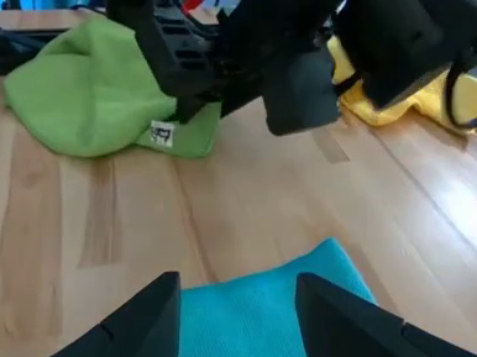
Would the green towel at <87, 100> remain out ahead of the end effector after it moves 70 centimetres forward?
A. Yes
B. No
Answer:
B.
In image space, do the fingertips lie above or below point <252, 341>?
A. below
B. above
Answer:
B.
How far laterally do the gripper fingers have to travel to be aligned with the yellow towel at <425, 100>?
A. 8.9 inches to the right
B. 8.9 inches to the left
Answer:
A.
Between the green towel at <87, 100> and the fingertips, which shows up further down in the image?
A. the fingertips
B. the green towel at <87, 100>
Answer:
A.
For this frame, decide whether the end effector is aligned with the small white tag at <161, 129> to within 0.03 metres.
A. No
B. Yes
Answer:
A.
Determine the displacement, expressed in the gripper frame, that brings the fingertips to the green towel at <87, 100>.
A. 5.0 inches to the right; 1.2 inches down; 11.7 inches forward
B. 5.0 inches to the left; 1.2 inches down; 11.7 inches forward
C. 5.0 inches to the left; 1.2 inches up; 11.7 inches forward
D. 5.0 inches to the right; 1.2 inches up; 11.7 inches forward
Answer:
C.
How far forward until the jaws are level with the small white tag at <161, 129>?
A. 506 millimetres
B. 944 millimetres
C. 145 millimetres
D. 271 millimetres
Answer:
D.
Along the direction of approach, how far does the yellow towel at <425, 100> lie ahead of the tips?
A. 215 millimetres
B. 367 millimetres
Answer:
B.
